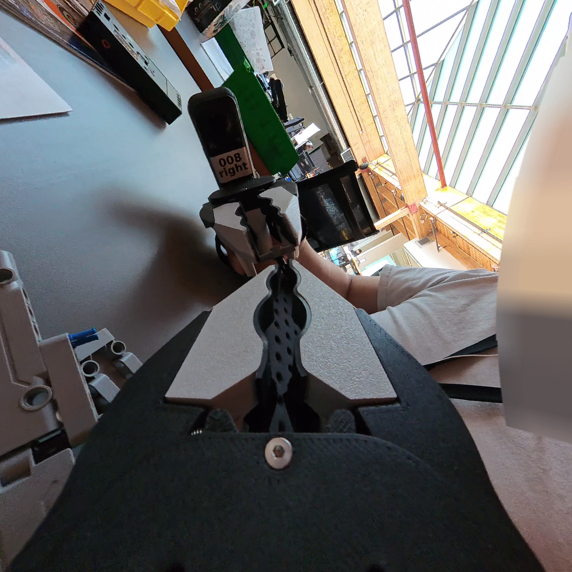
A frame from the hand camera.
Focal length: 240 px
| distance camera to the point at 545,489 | 17.0 centimeters |
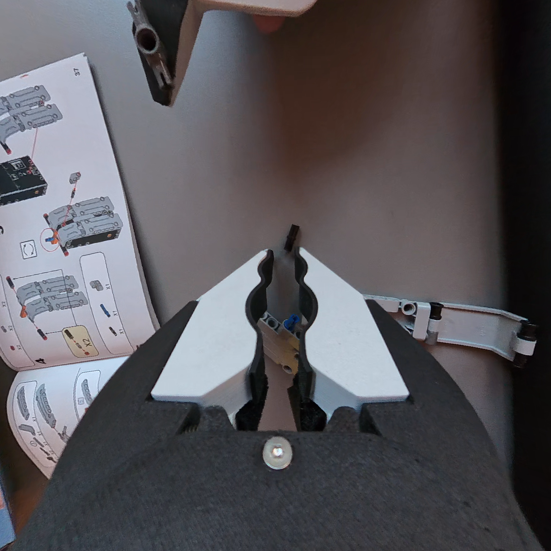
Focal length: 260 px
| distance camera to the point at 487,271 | 14.0 centimeters |
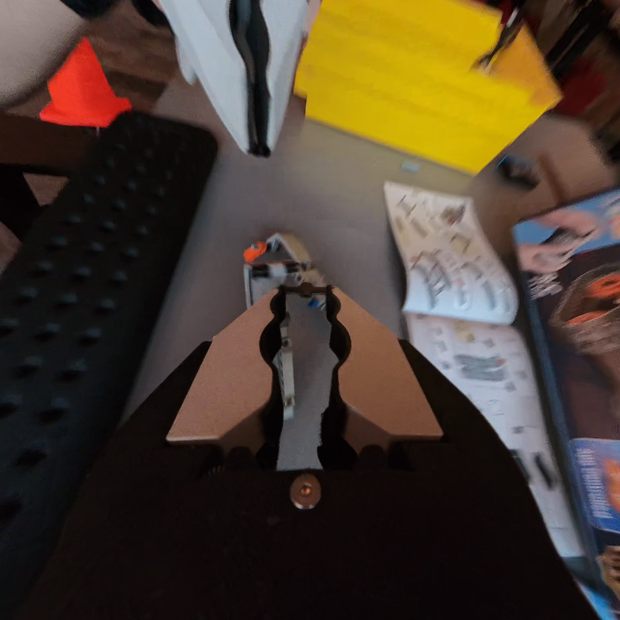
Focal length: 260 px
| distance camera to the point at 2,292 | 16.7 centimeters |
